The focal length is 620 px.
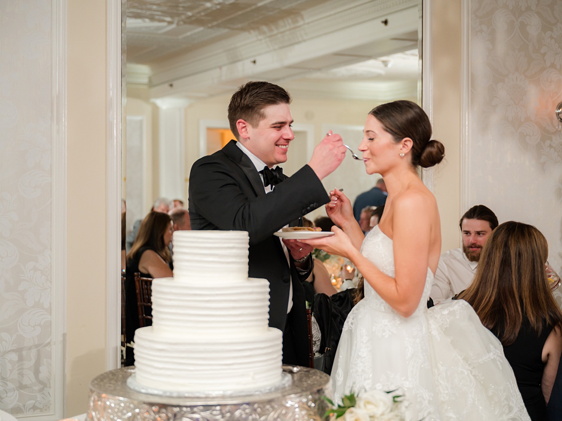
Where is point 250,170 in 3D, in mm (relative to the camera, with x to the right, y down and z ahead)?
(-114, -151, 2299)

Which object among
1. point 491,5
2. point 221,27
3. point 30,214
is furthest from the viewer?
point 221,27

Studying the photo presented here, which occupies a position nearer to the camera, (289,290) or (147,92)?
(289,290)

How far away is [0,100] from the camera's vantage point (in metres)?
3.41

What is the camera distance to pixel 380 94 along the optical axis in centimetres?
528

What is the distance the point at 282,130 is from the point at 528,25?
2644mm

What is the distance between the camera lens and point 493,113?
4.12 metres

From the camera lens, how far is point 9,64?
134 inches

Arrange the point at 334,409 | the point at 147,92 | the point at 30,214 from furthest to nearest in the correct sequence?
the point at 147,92 → the point at 30,214 → the point at 334,409

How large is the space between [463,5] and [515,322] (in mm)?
2416

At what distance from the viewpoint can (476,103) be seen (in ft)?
13.4

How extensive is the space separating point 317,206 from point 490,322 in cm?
103

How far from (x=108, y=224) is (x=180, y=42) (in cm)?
332

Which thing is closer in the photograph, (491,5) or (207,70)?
(491,5)

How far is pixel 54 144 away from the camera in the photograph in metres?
3.47

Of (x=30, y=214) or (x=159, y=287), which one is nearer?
(x=159, y=287)

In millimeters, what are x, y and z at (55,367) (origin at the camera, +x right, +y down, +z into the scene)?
(-1258, 874, 3473)

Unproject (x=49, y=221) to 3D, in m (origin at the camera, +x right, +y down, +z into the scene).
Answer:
(-1.29, 0.06, 3.47)

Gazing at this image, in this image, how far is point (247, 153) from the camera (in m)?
2.40

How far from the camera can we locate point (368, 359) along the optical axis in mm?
1962

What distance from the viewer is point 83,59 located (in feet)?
11.5

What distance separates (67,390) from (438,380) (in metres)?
2.32

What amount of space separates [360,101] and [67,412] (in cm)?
421
